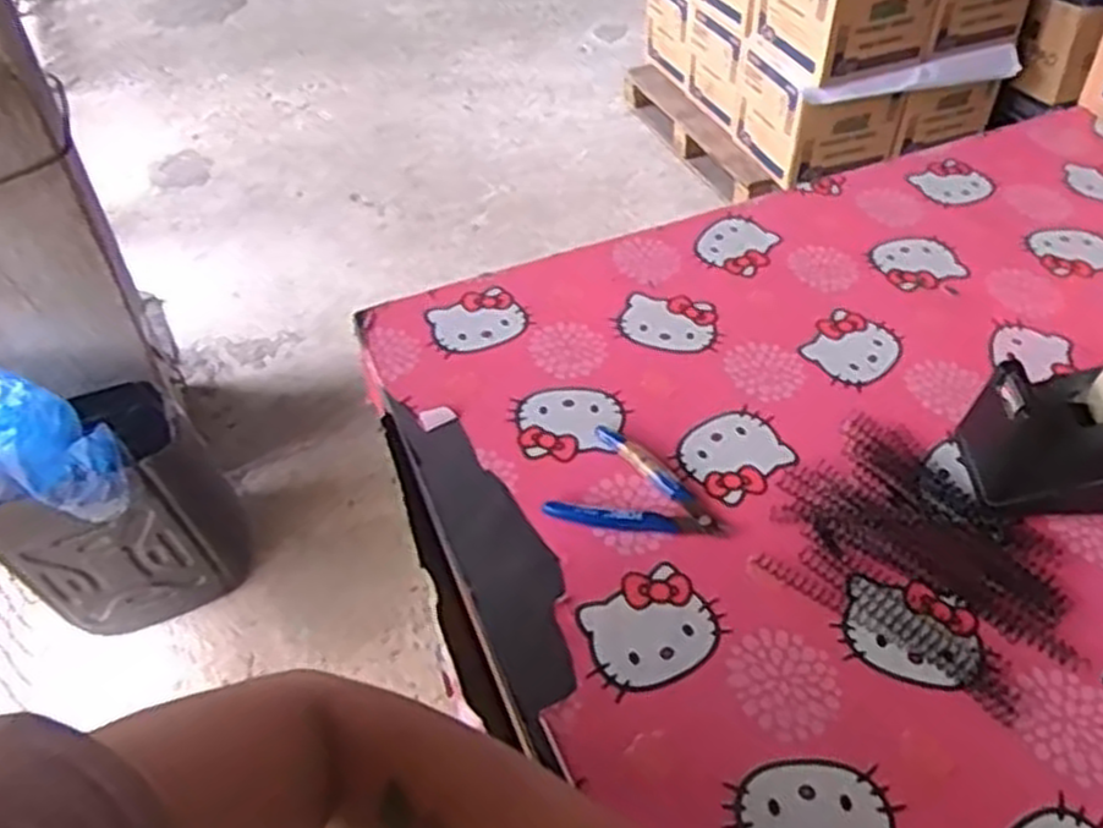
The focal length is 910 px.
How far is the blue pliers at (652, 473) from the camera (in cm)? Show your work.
Edge pixels: (543, 512), (711, 513)
Actual size parallel to the image plane ≈ 11.4 cm
Size in pixels = sqrt((711 - 543)^2 + (513 - 512)^2) = 168 px
Distance from the camera = focal length * actual size / size in pixels = 910 * 11.4 / 168 = 61.8 cm
